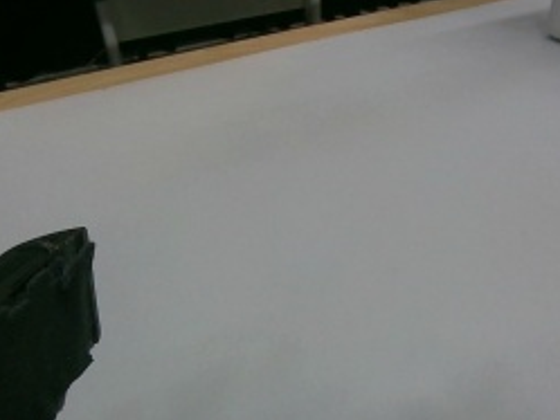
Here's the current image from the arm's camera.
How far does the camera sit from the surface at 338,75?
A. 10.0 inches B. 24.9 inches C. 15.8 inches D. 6.4 inches
=> C
Depth estimate for the surface at 347,41, please.
A. 18.3 inches B. 9.0 inches
=> A
Depth estimate for the surface at 313,331, please.
A. 2.4 inches B. 7.7 inches C. 4.3 inches
=> B
